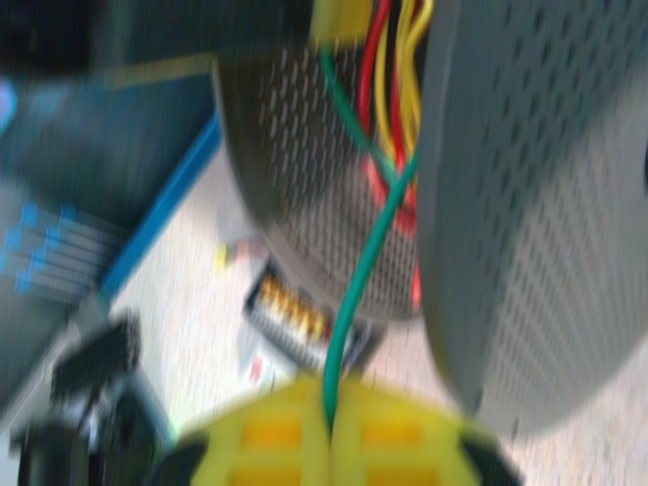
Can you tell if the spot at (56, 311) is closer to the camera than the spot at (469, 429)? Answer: no
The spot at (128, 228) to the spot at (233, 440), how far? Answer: The distance of the spot at (128, 228) from the spot at (233, 440) is about 61.5 centimeters.
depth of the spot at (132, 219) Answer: The spot at (132, 219) sits 60.2 centimeters from the camera.
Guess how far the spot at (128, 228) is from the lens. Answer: The camera depth at the spot at (128, 228) is 60.5 centimeters.
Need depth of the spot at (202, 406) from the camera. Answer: The distance from the camera to the spot at (202, 406) is 40.6 centimeters.
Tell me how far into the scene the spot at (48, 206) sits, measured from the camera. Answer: From where the picture was taken, the spot at (48, 206) is about 51.9 centimeters away.
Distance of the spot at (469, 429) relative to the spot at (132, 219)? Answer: From the spot at (132, 219) to the spot at (469, 429) it is 62.9 centimeters.
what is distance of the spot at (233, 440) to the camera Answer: From the viewpoint of this photo, the spot at (233, 440) is 6.4 centimeters away.
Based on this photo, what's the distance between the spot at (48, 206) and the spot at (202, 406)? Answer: From the spot at (48, 206) to the spot at (202, 406) it is 34.4 centimeters.
